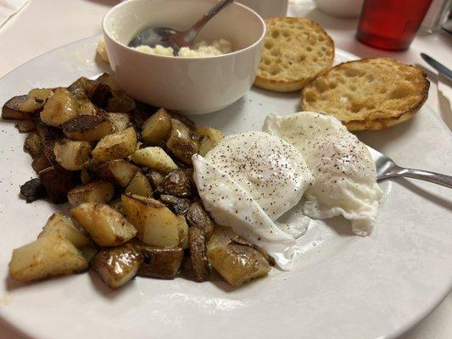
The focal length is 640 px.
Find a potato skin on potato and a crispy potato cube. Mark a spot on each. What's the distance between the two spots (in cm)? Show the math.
Potato skin on potato: at (198, 254), depth ≈ 33.8 cm
Crispy potato cube: at (46, 259), depth ≈ 31.0 cm
Gap in the image plane ≈ 7.2 cm
Depth gap = 33.8 - 31.0 = 2.8 cm
Distance = √(gap in the image plane² + depth gap²) = √(7.2² + 2.8²) = 7.7 cm
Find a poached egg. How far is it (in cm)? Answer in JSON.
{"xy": [332, 168], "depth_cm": 39.5}
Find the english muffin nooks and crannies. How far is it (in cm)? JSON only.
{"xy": [367, 93], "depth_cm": 47.2}
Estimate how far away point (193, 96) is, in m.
0.42
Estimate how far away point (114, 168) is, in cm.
35.6
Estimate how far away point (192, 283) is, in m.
0.33
